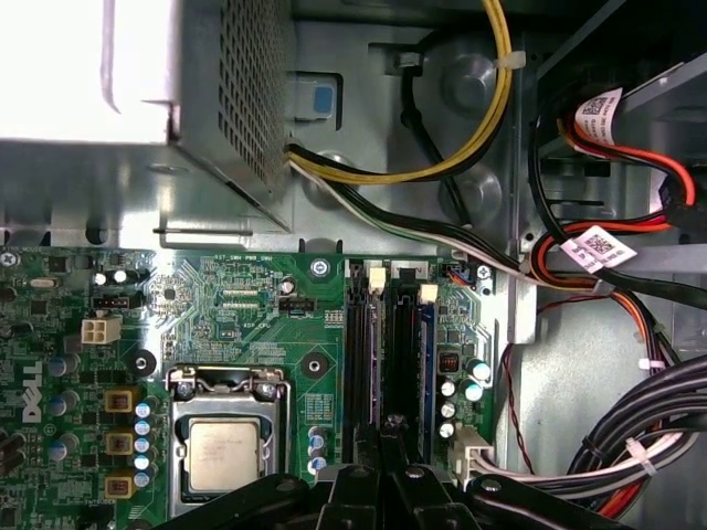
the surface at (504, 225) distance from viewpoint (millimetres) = 207
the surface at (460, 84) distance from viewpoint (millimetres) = 206
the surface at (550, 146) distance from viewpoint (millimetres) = 191
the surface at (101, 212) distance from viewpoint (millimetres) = 129
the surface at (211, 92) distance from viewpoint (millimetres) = 65
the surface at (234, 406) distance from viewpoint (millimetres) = 187
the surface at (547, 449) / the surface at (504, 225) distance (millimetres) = 114
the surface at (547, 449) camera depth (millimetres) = 216
